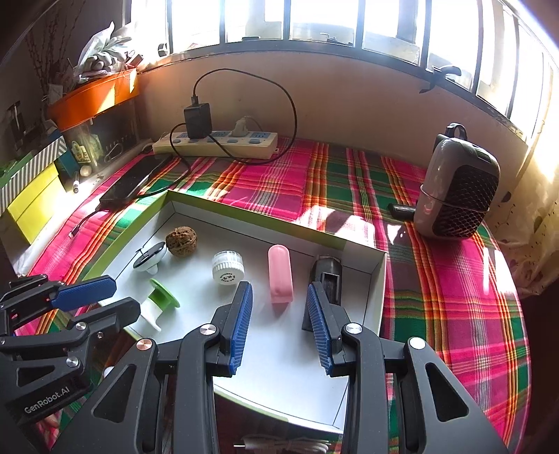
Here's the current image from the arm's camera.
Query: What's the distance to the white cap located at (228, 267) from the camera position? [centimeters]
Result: 16.5
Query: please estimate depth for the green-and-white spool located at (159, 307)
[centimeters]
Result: 14.6
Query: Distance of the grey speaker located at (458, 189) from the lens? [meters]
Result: 0.170
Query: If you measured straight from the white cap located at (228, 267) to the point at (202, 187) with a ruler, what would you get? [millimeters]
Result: 170
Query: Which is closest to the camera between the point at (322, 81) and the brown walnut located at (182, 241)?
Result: brown walnut located at (182, 241)
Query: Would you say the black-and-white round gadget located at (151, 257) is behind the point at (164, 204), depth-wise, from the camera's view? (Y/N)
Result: N
